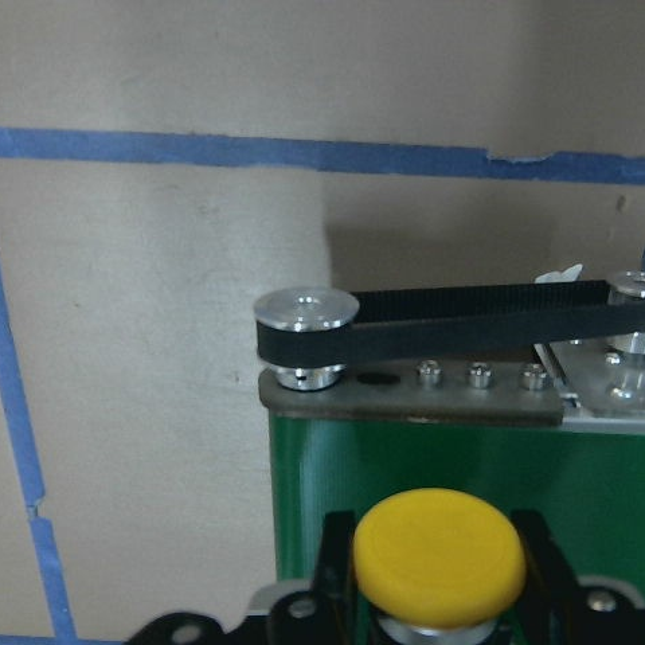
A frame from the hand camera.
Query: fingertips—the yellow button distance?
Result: 0.028 metres
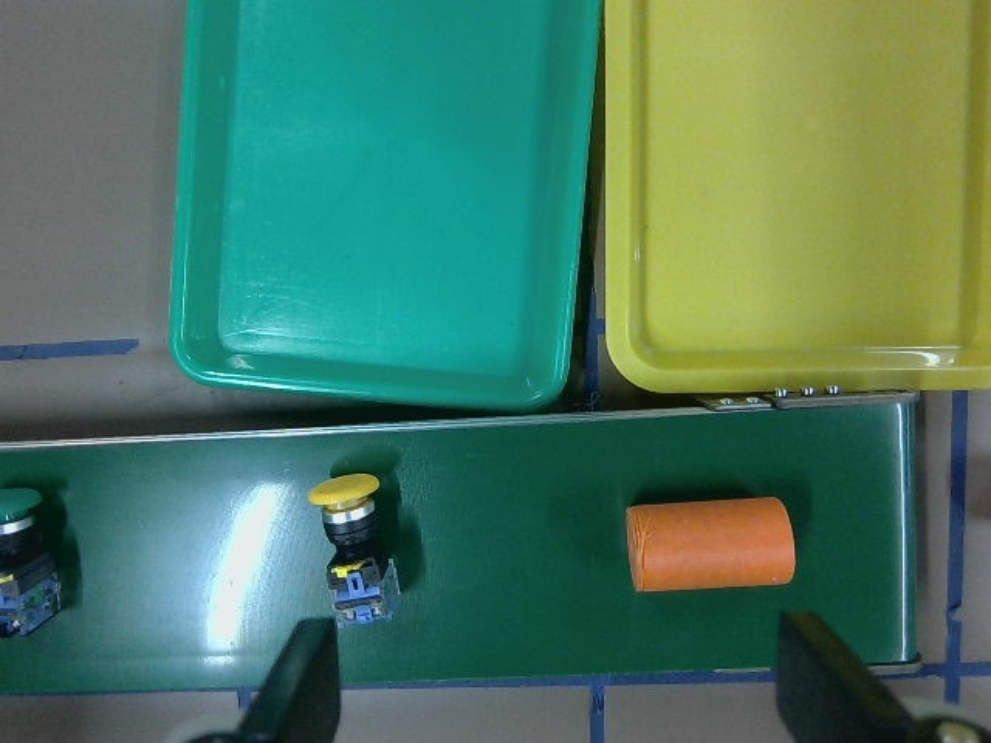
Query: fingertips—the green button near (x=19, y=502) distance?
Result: 0.382 metres
